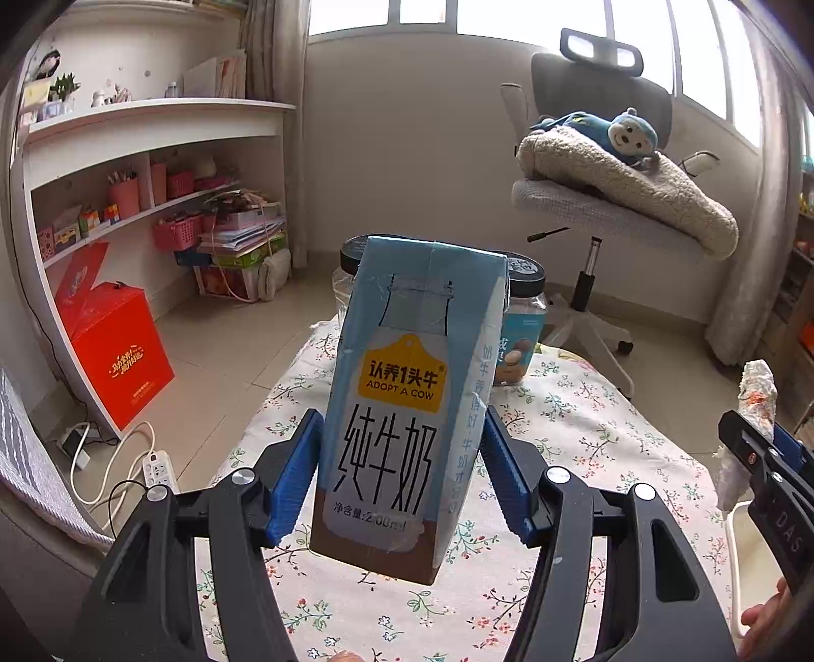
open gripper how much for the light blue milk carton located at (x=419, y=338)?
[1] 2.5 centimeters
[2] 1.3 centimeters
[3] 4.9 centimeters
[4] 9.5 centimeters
3
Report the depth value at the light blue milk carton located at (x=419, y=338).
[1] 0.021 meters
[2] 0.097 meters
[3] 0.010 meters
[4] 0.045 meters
2
